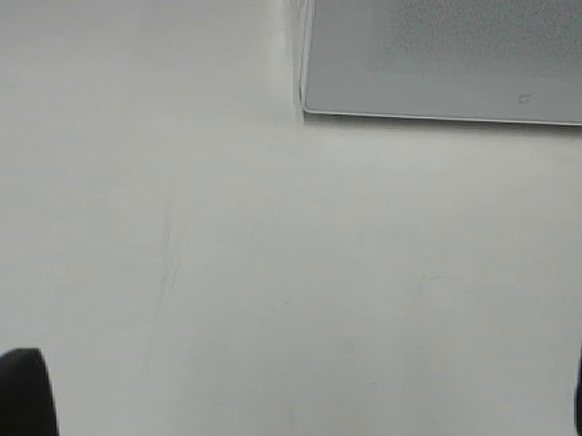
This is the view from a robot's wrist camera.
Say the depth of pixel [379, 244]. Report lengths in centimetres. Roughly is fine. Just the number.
47
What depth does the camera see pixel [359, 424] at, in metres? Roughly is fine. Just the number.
0.38
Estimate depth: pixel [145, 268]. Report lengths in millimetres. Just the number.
441
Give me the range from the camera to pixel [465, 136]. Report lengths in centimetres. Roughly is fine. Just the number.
55
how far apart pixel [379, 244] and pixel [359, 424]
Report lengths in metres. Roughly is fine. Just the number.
0.13
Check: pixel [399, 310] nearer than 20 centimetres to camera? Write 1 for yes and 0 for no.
0
